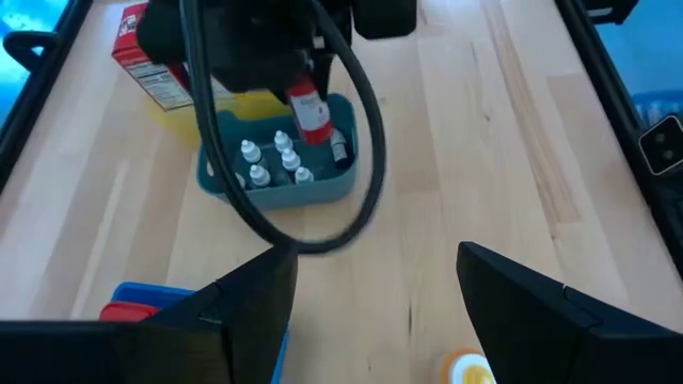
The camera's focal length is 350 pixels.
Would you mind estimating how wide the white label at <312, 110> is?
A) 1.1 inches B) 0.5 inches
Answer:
A
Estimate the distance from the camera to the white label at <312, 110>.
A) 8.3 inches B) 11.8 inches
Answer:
B
